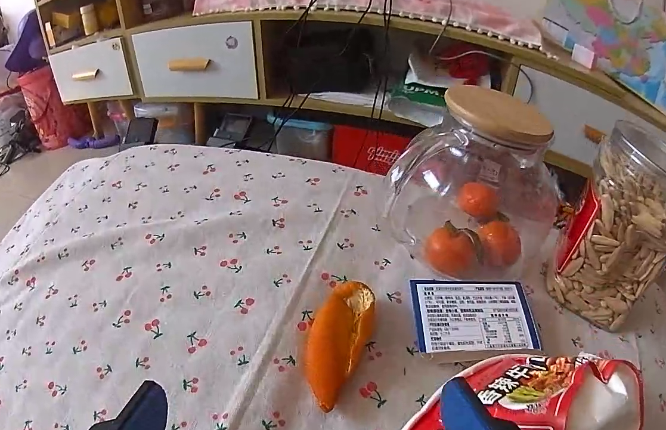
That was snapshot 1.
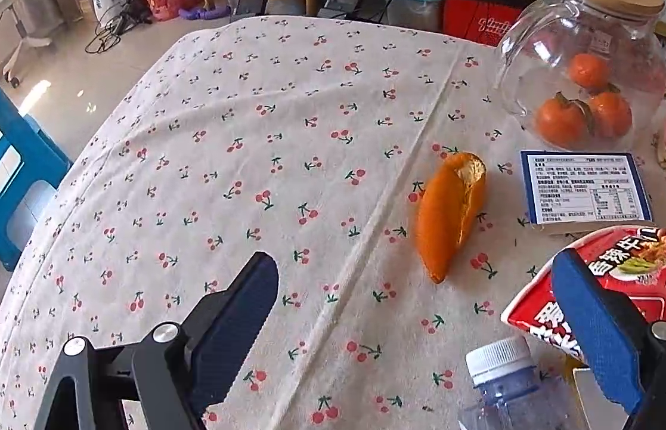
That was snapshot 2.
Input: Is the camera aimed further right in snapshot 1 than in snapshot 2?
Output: yes
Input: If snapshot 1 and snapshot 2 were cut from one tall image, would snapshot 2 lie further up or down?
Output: down
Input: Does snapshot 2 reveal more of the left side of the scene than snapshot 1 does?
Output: yes
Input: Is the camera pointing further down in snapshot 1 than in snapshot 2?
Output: no
